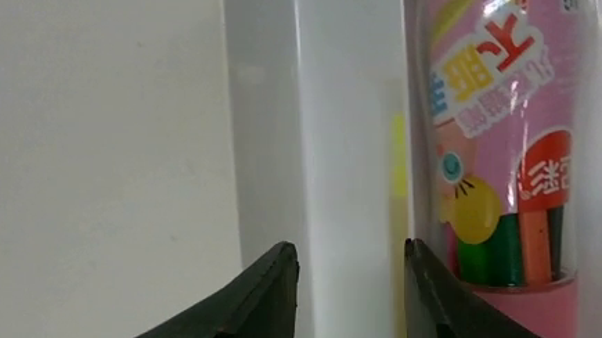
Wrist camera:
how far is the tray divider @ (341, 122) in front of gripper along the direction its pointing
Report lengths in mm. About 72 mm, forward only.
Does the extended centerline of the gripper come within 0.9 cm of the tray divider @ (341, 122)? No
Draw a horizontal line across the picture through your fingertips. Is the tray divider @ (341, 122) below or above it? In the picture, the tray divider @ (341, 122) is above the fingertips.
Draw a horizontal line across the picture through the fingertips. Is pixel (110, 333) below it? Yes.
